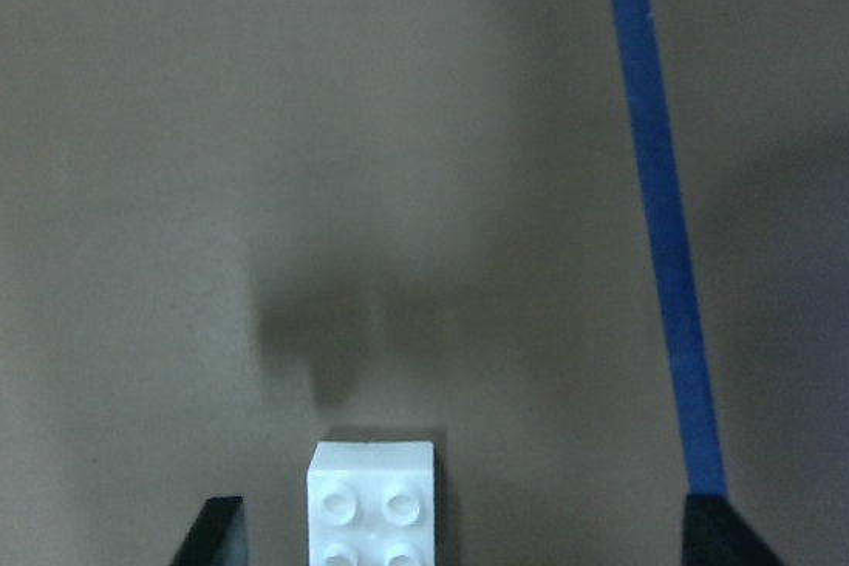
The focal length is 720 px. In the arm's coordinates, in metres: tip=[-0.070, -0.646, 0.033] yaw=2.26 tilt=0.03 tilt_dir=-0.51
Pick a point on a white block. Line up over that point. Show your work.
White block: pixel (371, 490)
Spot straight below the gripper: (462, 449)
Gap right in the image ≈ -0.023 m
Gap up in the image ≈ -0.003 m
Image right, in the arm's axes = (cos(yaw), sin(yaw)) = (cos(2.26), sin(2.26)) = (-0.636, 0.772)
Image up, in the arm's axes = (-sin(yaw), cos(yaw)) = (-0.772, -0.636)
Move = gap right · image right + gap up · image up = -0.023 · (-0.636, 0.772) + (-0.003) · (-0.772, -0.636) = (0.017, -0.016) m
Target = tip + move = (-0.070, -0.646) + (0.017, -0.016) = (-0.053, -0.662) m
Distance to move = √(0.017² + (-0.016)²) = 0.023 m
Lined up before the move (within 0.02 m)? 0.023 ≥ 0.02, so no
